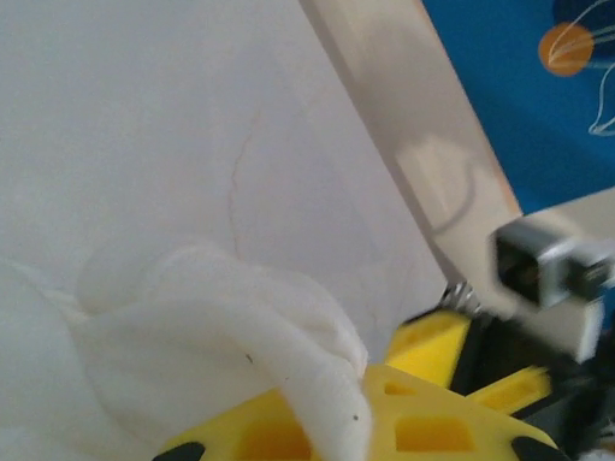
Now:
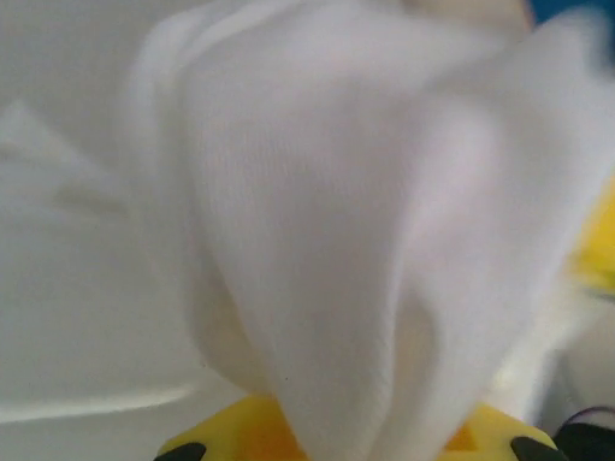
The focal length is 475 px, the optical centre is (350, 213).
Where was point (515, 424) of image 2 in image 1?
on the gripper
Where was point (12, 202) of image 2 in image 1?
out of view
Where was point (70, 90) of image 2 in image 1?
out of view
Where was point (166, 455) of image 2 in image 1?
on the gripper
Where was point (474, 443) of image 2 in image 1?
on the gripper
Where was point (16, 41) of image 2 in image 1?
out of view
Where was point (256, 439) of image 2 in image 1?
on the gripper
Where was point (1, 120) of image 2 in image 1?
out of view
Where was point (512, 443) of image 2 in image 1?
on the gripper
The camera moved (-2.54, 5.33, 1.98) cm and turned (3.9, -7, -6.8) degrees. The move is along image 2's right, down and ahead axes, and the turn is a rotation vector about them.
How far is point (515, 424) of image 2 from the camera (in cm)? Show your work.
Match in image 1: it moves with the camera, so can't triangulate
Estimated depth ≈ 6.8 cm
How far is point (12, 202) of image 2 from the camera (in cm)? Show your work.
Match in image 1: out of view, so can't triangulate
Estimated depth ≈ 23.0 cm
